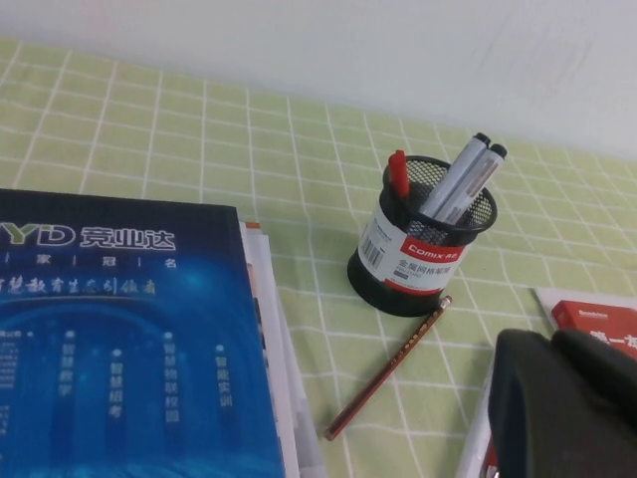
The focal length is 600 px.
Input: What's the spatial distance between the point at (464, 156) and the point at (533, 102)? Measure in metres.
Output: 0.357 metres
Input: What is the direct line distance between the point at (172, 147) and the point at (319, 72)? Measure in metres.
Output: 0.224 metres
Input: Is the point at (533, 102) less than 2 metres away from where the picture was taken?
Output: yes
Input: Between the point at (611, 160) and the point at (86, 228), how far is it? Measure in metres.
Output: 0.695 metres
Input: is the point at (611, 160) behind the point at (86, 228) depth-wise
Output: yes
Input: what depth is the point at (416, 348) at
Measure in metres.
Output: 0.463 metres
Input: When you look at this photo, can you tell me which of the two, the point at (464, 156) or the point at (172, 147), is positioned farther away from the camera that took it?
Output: the point at (172, 147)
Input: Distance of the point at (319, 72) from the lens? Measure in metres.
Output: 0.707 metres
